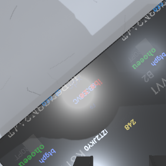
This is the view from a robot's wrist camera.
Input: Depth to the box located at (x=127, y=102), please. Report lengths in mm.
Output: Around 223 mm.
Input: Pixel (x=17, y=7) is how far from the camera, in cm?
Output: 26.9 cm or so.
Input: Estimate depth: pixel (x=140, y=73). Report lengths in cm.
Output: Approximately 22.4 cm.
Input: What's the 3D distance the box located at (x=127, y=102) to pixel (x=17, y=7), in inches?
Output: Roughly 4.8 in.
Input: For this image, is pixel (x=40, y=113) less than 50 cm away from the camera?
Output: Yes
